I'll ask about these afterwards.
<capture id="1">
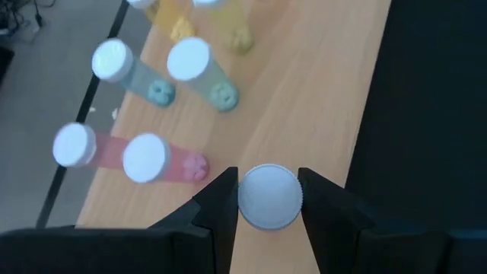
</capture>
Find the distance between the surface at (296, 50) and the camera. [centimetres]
18.8 cm
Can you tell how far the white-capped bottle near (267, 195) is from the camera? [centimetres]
9.4 cm
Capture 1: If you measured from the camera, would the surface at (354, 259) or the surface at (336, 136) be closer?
The surface at (354, 259)
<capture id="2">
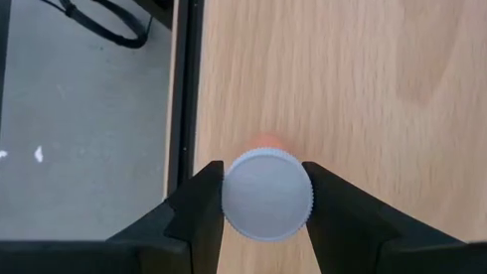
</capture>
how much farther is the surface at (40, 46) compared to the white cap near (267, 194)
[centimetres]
110.6 cm
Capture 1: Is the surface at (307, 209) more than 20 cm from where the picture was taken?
No
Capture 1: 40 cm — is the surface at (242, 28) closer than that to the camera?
Yes
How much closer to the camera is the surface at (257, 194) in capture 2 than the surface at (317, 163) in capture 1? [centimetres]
7.5 cm
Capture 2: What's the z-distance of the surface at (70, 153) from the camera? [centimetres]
116.4 cm
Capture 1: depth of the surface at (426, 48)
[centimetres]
17.1 cm
